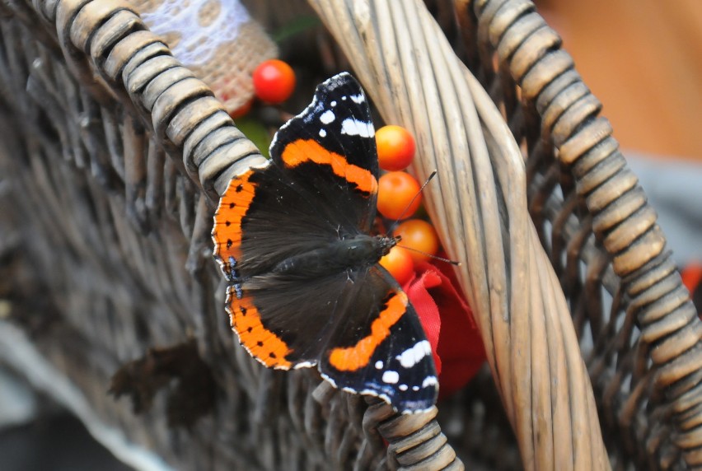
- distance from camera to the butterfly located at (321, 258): 188 millimetres
